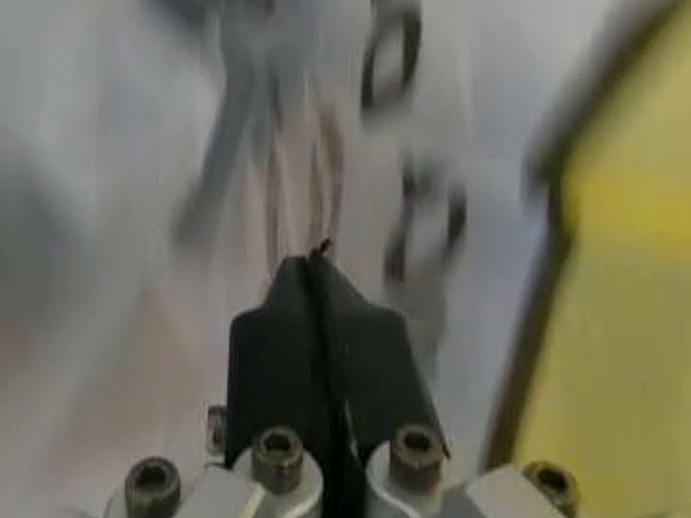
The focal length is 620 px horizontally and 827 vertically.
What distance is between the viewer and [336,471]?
98 mm

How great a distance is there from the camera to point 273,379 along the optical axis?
0.104m

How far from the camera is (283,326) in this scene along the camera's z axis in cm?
11.5

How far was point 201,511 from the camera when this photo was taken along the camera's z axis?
0.244 feet

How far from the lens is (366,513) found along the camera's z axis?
9.1 centimetres

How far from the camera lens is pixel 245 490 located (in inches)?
3.05

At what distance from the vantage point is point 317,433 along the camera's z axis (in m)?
0.096
